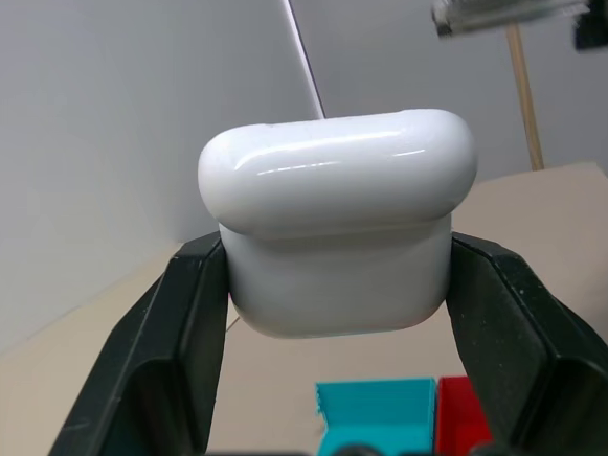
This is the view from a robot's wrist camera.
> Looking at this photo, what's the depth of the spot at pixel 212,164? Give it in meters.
Approximately 0.074 meters.
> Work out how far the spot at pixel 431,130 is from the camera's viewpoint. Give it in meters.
Approximately 0.072 meters.
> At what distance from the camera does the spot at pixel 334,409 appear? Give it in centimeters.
Approximately 24.8 centimeters.
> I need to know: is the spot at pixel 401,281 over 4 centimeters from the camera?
Yes.
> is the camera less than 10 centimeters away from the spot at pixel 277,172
Yes.
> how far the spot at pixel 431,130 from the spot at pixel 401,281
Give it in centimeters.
Approximately 3.1 centimeters.
